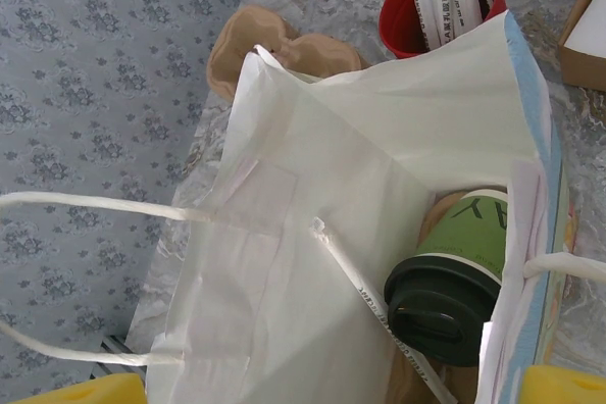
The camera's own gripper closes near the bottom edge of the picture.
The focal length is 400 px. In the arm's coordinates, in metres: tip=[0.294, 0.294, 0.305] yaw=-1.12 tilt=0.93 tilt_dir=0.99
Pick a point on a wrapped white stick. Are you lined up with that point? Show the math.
Wrapped white stick: at (372, 299)
Going straight down, the gripper lands at: (535, 367)
Gap right in the image: about -0.073 m
Gap up in the image: about 0.046 m
Image right, in the arm's axes = (cos(yaw), sin(yaw)) = (cos(-1.12), sin(-1.12)) = (0.436, -0.900)
Image up, in the arm's axes = (-sin(yaw), cos(yaw)) = (0.900, 0.436)
Move = gap right * image right + gap up * image up = -0.073 * (0.436, -0.900) + 0.046 * (0.900, 0.436) = (0.010, 0.086) m
Target = tip + move = (0.294, 0.294) + (0.010, 0.086) = (0.304, 0.380) m
Length of the move = sqrt(0.010^2 + 0.086^2) = 0.087 m
Lined up (within 0.02 m)? 0.087 >= 0.02, so no
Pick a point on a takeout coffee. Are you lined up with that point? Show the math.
Takeout coffee: at (449, 299)
Going straight down, the gripper lands at: (535, 367)
Gap right in the image: about -0.019 m
Gap up in the image: about 0.040 m
Image right, in the arm's axes = (cos(yaw), sin(yaw)) = (cos(-1.12), sin(-1.12)) = (0.436, -0.900)
Image up, in the arm's axes = (-sin(yaw), cos(yaw)) = (0.900, 0.436)
Move = gap right * image right + gap up * image up = -0.019 * (0.436, -0.900) + 0.040 * (0.900, 0.436) = (0.028, 0.035) m
Target = tip + move = (0.294, 0.294) + (0.028, 0.035) = (0.322, 0.329) m
Length of the move = sqrt(0.028^2 + 0.035^2) = 0.045 m
Lined up (within 0.02 m)? 0.045 >= 0.02, so no
